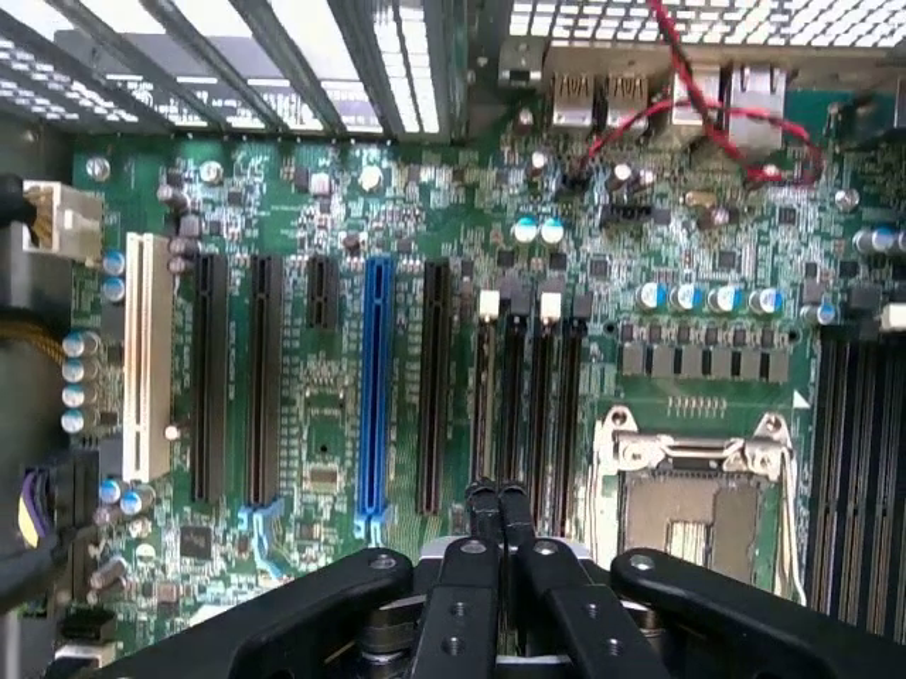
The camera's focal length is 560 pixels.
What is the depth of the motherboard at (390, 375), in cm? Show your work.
Real size ≈ 27.1 cm
Endpoints: (63, 399), (820, 345)
Size in the image = √((820 - 63)² + (399 - 345)²) = 759 px
Depth = focal length × real size / size in the image = 560 × 27.1 / 759 = 20.0 cm
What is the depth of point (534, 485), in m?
0.20
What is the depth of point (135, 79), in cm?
15.5
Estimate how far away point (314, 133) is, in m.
0.19
